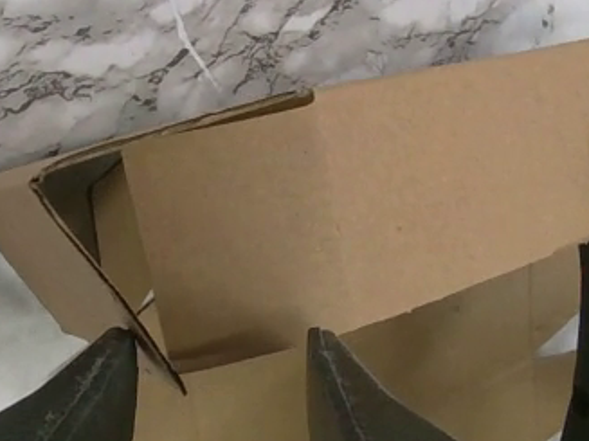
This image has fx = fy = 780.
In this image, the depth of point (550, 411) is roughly 0.40 metres.
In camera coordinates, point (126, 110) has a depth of 0.23 metres.
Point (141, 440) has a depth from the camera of 0.25 metres.
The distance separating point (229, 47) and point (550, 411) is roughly 0.26 metres.
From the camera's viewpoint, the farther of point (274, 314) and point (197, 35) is point (197, 35).
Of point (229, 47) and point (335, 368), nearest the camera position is point (335, 368).
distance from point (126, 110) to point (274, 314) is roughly 0.11 metres
